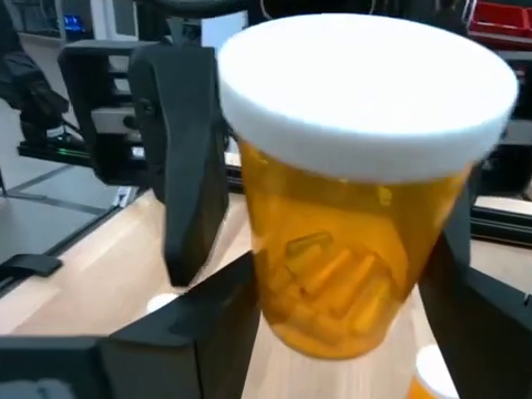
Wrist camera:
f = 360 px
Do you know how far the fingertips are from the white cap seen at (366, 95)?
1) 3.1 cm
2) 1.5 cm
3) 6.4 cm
3)
